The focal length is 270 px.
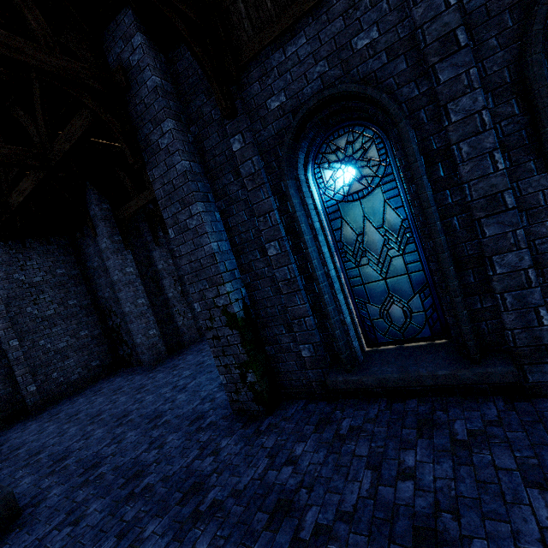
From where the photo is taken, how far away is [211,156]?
518 cm

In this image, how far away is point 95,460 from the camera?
18.6 feet

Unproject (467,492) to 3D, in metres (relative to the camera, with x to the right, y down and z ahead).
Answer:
(1.88, 2.12, 2.66)

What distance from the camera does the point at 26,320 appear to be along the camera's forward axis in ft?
37.5

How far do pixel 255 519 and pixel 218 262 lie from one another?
3629mm

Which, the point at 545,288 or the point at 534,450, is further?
the point at 545,288

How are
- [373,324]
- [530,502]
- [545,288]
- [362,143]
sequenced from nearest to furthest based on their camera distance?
1. [530,502]
2. [545,288]
3. [362,143]
4. [373,324]

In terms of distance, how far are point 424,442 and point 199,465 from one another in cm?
336

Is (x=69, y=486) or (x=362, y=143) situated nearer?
(x=362, y=143)

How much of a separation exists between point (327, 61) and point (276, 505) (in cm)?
585

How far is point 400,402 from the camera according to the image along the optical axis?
4297 millimetres

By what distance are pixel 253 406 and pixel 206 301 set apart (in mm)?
2207

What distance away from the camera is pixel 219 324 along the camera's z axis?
527cm

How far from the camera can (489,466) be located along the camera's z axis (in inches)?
112

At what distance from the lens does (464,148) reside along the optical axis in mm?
3330

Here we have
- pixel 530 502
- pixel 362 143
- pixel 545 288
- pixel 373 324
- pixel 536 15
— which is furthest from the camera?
pixel 373 324

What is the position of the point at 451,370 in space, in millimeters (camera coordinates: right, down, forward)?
(2353, 1276, 3629)

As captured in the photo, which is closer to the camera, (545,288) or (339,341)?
(545,288)

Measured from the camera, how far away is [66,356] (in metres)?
12.3

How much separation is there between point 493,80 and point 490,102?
219mm

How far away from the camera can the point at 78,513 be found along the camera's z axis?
423 cm

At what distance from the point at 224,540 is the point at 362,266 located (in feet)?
13.2

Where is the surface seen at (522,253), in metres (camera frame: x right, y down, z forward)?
(2.97, -0.24, 3.27)
